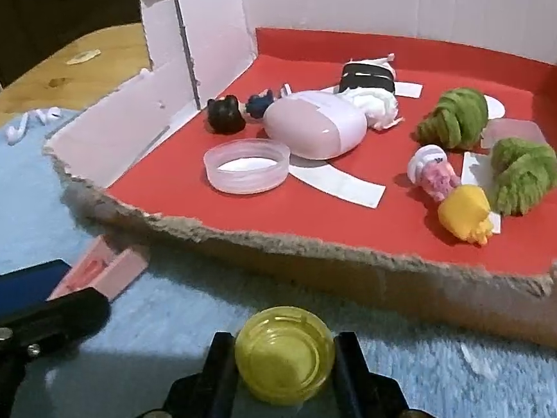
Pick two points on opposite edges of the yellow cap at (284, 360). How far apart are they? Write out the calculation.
Real span ≈ 3.1 cm
Endpoints: (284, 306), (284, 406)
Apparent span = 406 - 306 = 100 px
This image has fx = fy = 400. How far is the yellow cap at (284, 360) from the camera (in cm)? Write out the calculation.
Depth = focal length × real span / apparent span = 400 × 3.1 / 100 = 12.4 cm
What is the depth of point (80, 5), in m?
1.027
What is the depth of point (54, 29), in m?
0.970
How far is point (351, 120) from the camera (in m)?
0.185
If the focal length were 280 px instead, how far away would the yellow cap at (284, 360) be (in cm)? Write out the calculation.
Depth = focal length × real span / apparent span = 280 × 3.1 / 100 = 8.7 cm
